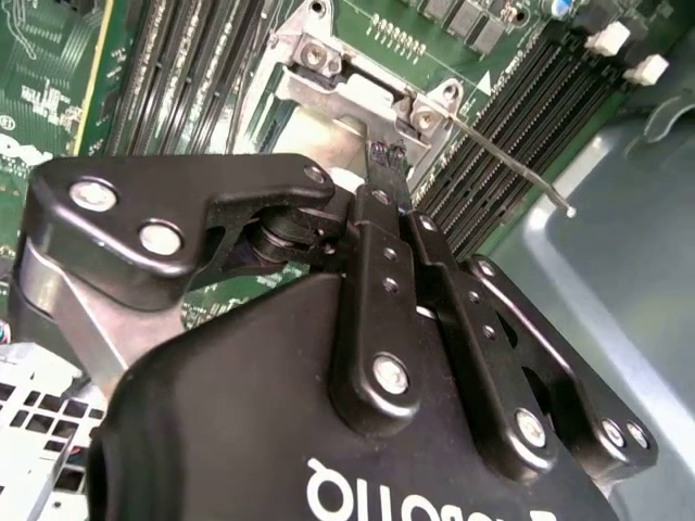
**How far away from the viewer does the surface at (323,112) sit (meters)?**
0.156 m

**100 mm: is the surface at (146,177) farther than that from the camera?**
no

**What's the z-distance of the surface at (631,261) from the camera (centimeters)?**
15.0 cm

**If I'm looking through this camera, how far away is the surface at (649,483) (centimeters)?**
11.5 cm

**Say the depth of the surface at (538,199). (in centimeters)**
19.3 cm

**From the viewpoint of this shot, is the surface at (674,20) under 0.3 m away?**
yes

